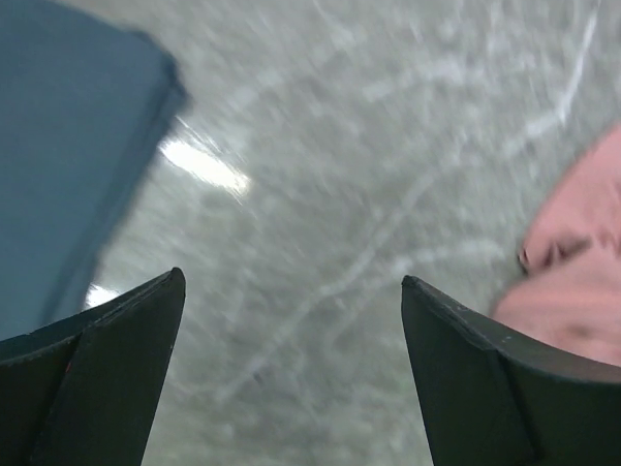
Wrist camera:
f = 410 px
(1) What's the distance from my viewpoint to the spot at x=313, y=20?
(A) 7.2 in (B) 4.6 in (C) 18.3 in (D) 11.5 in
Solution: D
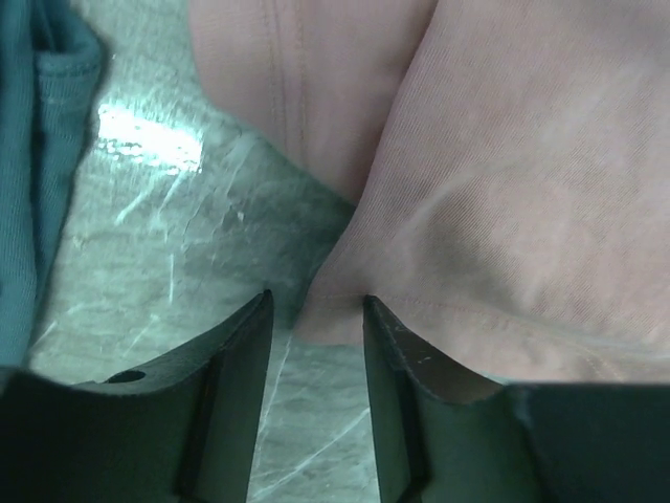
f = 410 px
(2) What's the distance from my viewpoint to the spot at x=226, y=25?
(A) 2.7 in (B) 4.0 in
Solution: B
